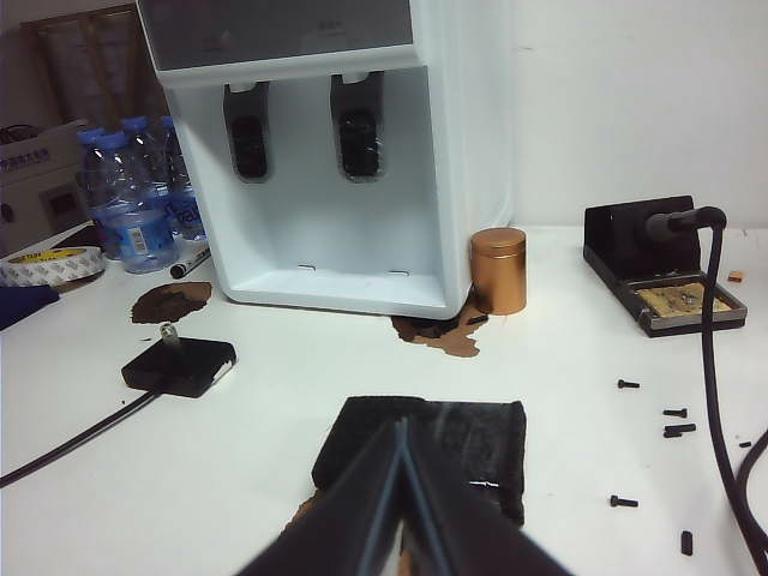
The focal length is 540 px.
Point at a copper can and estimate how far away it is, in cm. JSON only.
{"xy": [497, 258], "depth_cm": 45.2}
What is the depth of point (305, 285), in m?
0.523
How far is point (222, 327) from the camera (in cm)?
50.9
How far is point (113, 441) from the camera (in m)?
0.378
